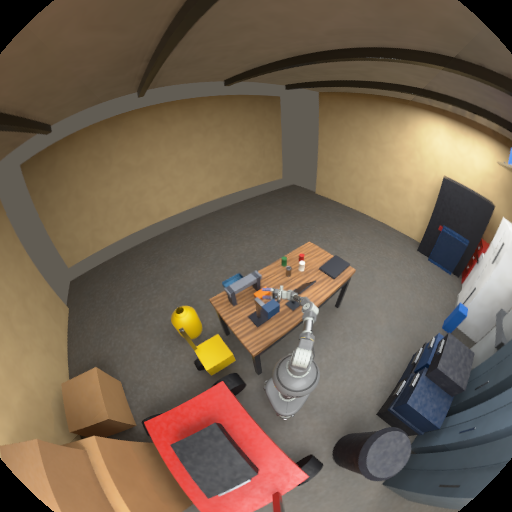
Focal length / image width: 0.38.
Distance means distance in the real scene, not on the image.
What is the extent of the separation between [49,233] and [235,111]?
21.057 ft

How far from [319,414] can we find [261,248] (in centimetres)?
307.5

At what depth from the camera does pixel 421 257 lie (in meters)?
3.36

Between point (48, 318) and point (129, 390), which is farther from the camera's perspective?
point (48, 318)

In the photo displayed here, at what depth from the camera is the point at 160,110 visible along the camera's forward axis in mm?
3644

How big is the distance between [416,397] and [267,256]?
3.25 metres

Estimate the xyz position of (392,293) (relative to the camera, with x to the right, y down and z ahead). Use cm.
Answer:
(234.0, 64.3, 276.5)

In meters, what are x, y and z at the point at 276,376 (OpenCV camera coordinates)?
(0.137, 0.807, 1.143)

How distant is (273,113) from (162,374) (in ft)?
25.10

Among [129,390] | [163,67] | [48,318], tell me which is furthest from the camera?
[48,318]

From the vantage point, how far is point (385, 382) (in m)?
1.71

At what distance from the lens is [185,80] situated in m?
2.15

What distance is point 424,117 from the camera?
229.9 cm

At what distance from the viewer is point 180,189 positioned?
522.1cm

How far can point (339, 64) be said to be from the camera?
154.1 centimetres

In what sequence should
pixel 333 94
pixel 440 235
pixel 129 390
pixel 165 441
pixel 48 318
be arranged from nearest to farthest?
pixel 165 441, pixel 129 390, pixel 48 318, pixel 440 235, pixel 333 94

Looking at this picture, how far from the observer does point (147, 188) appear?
4.58 m

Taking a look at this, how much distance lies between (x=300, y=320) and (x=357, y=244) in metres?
2.85

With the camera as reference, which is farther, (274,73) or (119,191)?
(119,191)

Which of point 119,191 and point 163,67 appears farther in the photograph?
point 119,191

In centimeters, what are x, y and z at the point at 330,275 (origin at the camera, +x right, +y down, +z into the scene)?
(86.2, 22.6, 215.8)

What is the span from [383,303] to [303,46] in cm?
364.2

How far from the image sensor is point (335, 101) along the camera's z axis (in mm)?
3803
